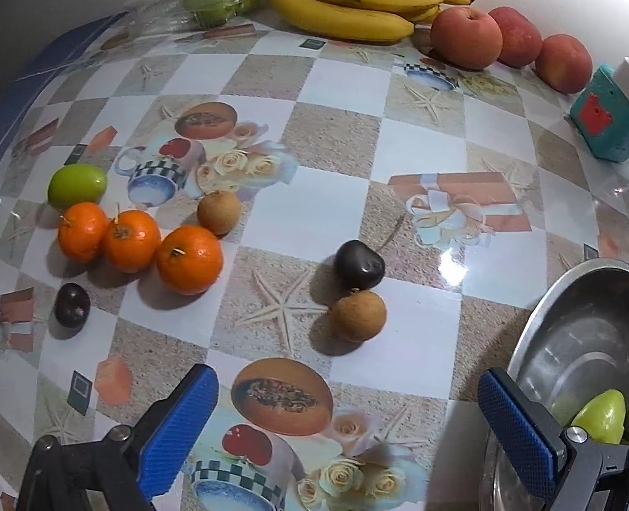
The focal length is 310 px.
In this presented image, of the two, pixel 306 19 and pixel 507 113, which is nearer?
pixel 507 113

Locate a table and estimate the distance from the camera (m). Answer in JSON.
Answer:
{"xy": [339, 85], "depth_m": 0.229}

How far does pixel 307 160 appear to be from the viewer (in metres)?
0.201

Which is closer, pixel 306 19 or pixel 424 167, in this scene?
pixel 424 167

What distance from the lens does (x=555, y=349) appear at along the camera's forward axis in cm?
15.2

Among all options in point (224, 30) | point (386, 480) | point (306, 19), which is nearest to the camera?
point (386, 480)

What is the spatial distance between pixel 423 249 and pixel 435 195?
4.1 cm

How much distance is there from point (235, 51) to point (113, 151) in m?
0.147

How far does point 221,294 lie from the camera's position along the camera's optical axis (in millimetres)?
170

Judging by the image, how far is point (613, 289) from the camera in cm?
14.6

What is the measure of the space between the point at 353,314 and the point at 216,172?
0.433ft

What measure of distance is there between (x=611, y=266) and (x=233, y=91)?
0.314 metres

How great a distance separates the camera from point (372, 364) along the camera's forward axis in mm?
155

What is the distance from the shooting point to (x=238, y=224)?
185 mm

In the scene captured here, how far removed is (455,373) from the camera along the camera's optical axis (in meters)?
0.151

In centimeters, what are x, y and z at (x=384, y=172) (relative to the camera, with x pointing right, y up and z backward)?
(4.5, 5.5, -19.7)

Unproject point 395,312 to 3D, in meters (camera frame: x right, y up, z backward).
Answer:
(0.044, -0.031, -0.165)

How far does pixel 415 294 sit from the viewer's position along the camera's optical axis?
0.551 ft
